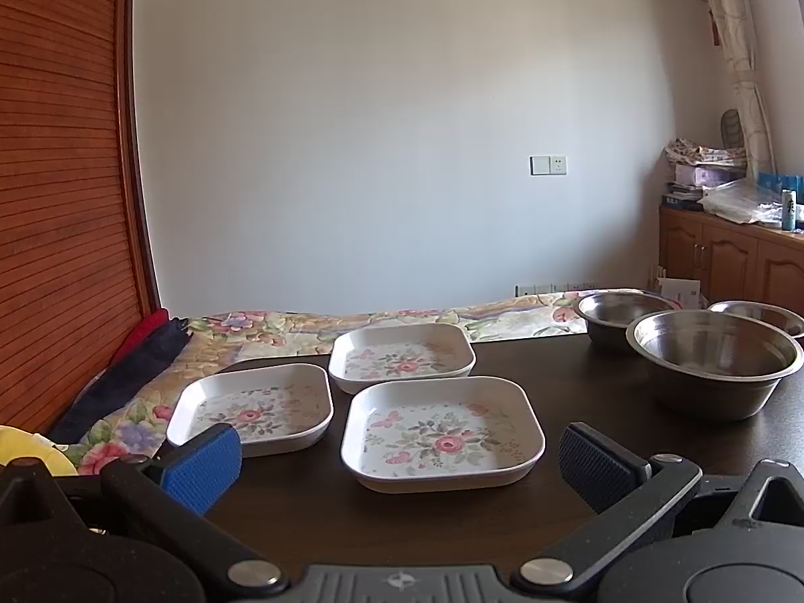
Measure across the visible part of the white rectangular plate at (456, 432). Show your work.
Real size ≈ 15.2 cm
Opposite edges: (342, 440), (540, 428)
Apparent size = √((540 − 342)² + (440 − 428)²) = 198 px
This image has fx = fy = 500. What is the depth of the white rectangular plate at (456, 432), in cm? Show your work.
Depth = focal length × real size ÷ apparent size = 500 × 15.2 ÷ 198 = 38.4 cm
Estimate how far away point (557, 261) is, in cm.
222.5
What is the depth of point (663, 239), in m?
2.158
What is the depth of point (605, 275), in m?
2.243
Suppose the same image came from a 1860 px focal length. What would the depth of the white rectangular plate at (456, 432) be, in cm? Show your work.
Depth = focal length × real size ÷ apparent size = 1860 × 15.2 ÷ 198 = 142.8 cm
